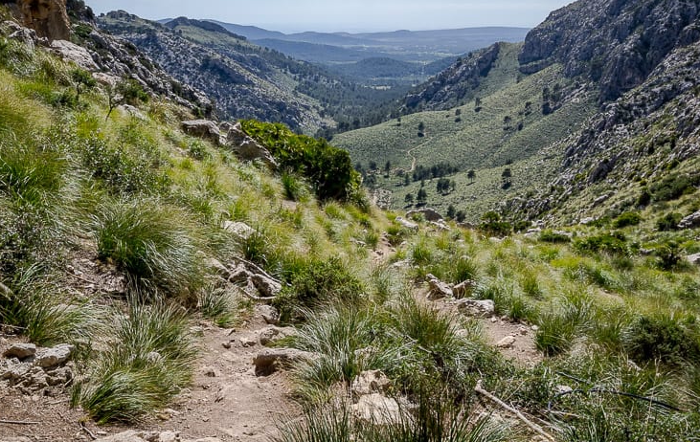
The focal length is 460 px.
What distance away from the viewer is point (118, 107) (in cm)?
1302

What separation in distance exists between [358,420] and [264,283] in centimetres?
395

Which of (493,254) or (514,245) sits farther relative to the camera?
(514,245)

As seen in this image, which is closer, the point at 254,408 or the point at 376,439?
the point at 376,439

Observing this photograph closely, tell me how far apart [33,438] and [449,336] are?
3.89 meters

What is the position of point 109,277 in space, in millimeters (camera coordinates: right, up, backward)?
(-2686, -636, -5089)

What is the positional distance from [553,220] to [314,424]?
59.3 meters

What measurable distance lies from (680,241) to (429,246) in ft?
79.6

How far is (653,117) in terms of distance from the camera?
3116 inches

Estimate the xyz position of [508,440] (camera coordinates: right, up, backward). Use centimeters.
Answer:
(117, -163, -347)

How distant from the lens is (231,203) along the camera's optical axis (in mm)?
8829

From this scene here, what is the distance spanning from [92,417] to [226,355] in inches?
66.9

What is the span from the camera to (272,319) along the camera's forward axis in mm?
5950

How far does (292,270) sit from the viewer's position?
7218mm

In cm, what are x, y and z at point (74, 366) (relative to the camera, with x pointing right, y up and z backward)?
(-220, -116, -364)

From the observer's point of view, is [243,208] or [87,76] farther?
[87,76]

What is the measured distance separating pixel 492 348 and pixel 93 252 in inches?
190

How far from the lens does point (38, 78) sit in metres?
11.3

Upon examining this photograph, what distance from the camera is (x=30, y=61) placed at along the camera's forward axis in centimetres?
1196

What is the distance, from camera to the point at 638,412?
14.5 feet

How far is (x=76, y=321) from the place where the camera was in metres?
4.09

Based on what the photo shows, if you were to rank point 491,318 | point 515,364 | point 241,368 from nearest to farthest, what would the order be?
point 241,368 < point 515,364 < point 491,318

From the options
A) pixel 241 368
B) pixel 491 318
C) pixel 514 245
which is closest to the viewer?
pixel 241 368
